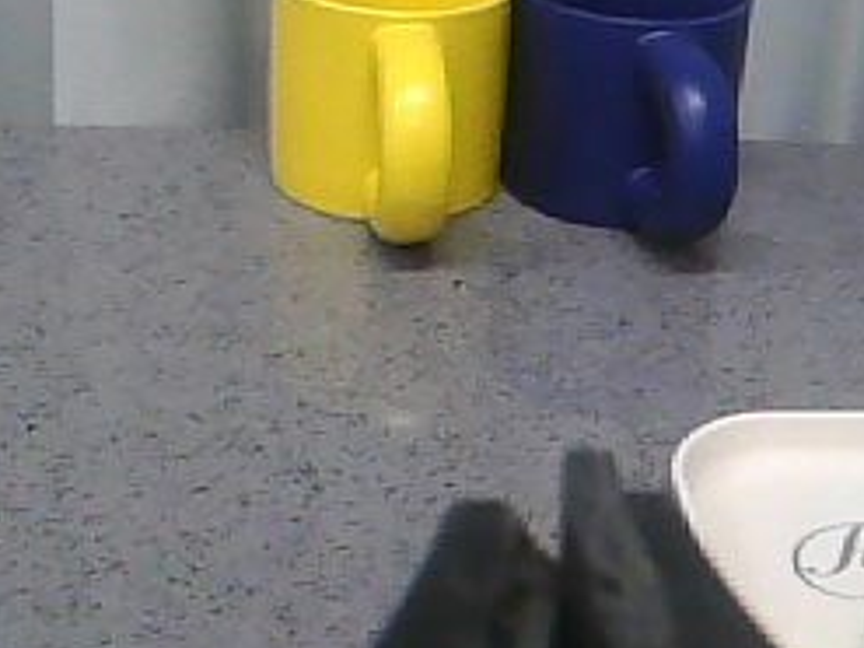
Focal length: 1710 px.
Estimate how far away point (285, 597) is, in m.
0.42
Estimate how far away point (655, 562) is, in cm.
10.7
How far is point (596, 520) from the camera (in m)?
0.11
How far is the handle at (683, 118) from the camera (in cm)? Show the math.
Actual size ≈ 7.0 cm
Opposite edges: (683, 36), (683, 239)
Size in pixels = 239 - 36 = 203 px
Distance from the camera = focal length · actual size / size in pixels = 1710 · 7.0 / 203 = 59.0 cm
